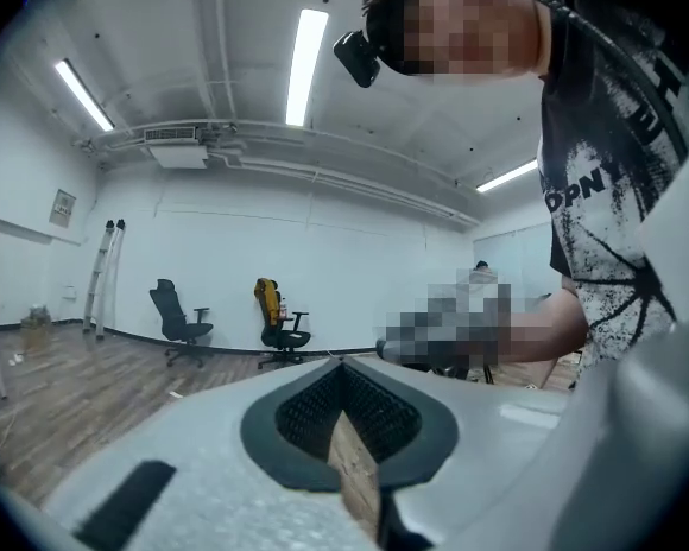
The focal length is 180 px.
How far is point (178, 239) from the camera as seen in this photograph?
222.6 cm

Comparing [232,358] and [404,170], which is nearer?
[232,358]

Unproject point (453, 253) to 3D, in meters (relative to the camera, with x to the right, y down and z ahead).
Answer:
(2.573, -0.513, 3.874)

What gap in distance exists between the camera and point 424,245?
360.6 centimetres

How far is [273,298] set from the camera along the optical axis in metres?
2.37

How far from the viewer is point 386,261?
10.754 feet

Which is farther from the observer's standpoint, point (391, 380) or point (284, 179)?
point (284, 179)

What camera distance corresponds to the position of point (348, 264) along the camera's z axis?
304.5 centimetres

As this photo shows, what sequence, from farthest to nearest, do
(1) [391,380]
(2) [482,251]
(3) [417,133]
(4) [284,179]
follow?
(2) [482,251] > (4) [284,179] > (3) [417,133] > (1) [391,380]

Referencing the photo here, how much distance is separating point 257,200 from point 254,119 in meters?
1.28

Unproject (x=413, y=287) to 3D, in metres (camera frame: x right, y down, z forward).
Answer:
(1.362, 0.246, 3.388)

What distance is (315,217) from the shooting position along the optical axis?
2.95 metres

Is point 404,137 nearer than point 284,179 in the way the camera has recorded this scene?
Yes

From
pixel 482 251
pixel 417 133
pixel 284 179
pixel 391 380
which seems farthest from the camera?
pixel 482 251

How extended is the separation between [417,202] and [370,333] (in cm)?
273.9

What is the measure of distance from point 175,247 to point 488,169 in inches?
232.55

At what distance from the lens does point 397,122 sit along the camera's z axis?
2116 mm

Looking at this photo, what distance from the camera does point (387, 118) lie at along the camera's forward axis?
6.728 feet

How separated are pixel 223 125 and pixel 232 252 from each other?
1.97 m

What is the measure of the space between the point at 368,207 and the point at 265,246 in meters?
2.02

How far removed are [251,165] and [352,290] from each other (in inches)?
107.11

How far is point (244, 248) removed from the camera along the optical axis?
2.55 m

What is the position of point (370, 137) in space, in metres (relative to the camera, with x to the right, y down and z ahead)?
(0.429, -2.222, 2.433)
